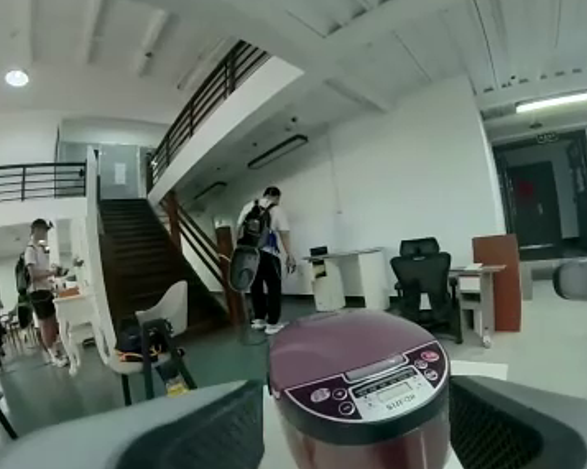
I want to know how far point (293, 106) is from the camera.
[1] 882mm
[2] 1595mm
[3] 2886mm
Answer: 3
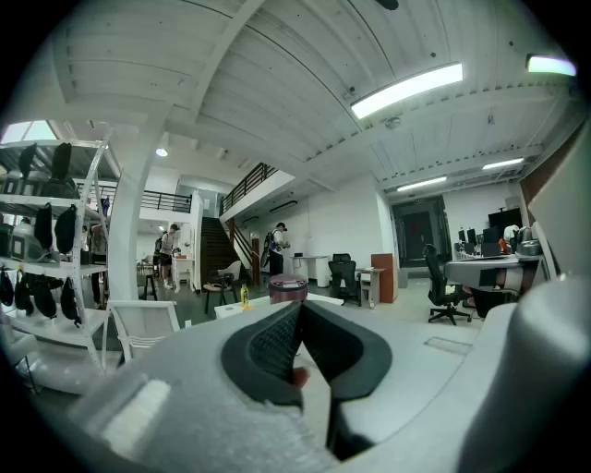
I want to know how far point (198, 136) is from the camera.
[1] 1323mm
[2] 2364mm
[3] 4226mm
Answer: 1
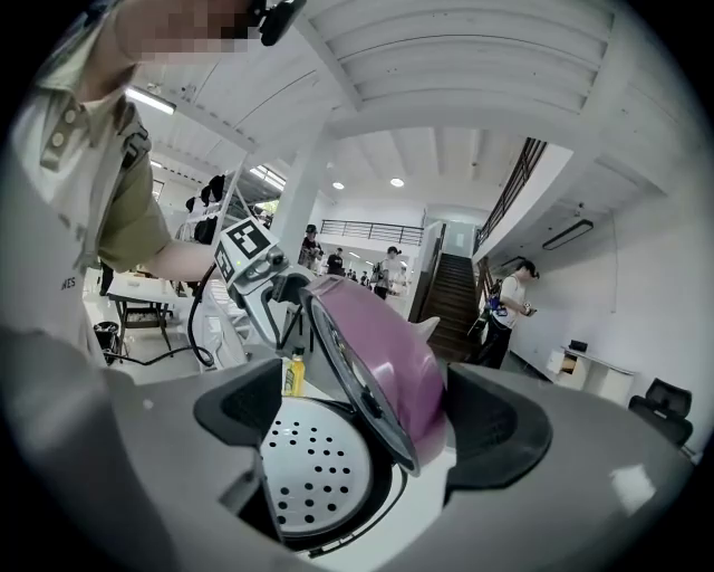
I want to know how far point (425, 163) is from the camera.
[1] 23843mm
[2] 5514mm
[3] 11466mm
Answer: 2
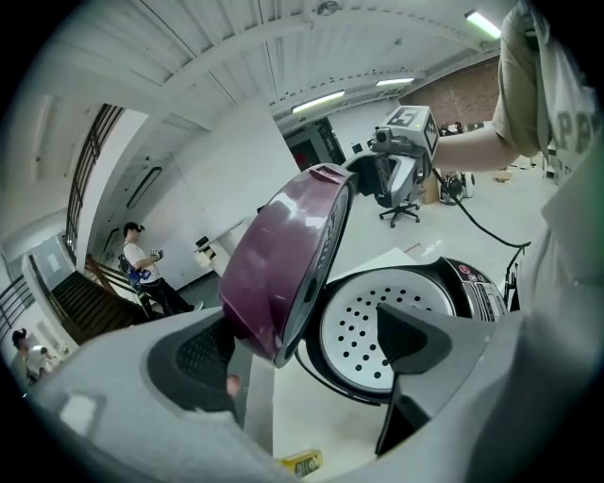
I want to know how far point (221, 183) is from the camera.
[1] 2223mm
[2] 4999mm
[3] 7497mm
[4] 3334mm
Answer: 1
